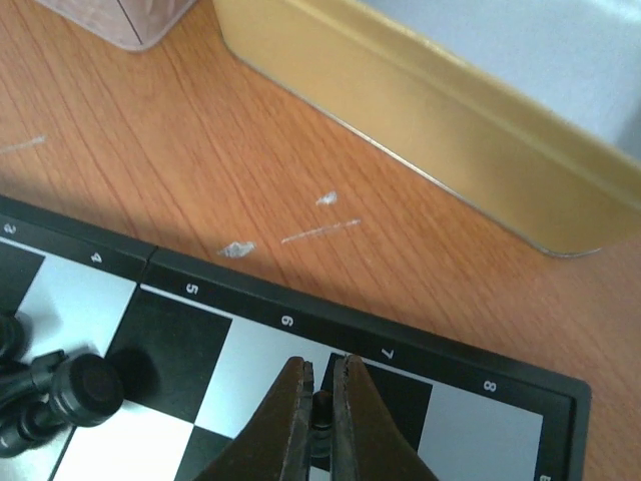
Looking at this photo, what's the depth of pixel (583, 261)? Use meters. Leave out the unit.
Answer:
0.143
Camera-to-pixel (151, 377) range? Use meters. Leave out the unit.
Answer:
0.115
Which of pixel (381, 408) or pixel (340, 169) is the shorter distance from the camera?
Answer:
pixel (381, 408)
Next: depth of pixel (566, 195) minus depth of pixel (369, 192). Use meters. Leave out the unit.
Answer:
-0.038
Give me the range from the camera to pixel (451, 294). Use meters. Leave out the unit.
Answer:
0.140
